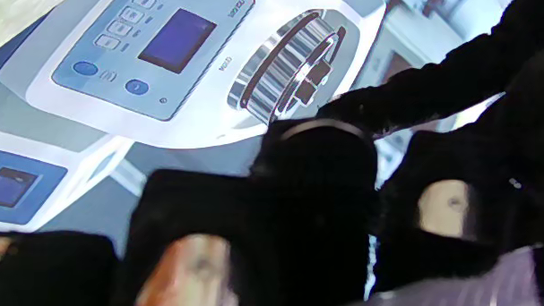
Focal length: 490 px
Question: I want to know how far point (458, 183) is from the camera.
a. 13.6cm
b. 7.8cm
c. 23.6cm
d. 41.0cm
Answer: b. 7.8cm

Question: Ranking point (309, 69) and point (44, 50) by distance from the camera, which comes out farther?
a. point (309, 69)
b. point (44, 50)
Answer: a. point (309, 69)

Question: depth of point (358, 115)
a. 7.5cm
b. 11.5cm
c. 17.8cm
d. 4.8cm
Answer: c. 17.8cm

Question: depth from camera for point (44, 110)
a. 61.8cm
b. 132.2cm
c. 90.4cm
d. 42.2cm
Answer: a. 61.8cm

Question: Report the depth value at point (439, 21).
a. 198.9cm
b. 120.6cm
c. 73.1cm
Answer: b. 120.6cm

Question: What's the depth to point (54, 109)?
a. 36.4cm
b. 62.4cm
Answer: b. 62.4cm

Question: Next, the distance between point (458, 183) and point (358, 115).
a. 5.1cm
b. 10.1cm
c. 2.5cm
Answer: b. 10.1cm

